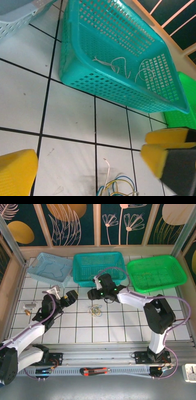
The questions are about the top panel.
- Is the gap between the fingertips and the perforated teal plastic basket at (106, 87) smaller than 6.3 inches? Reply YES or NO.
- NO
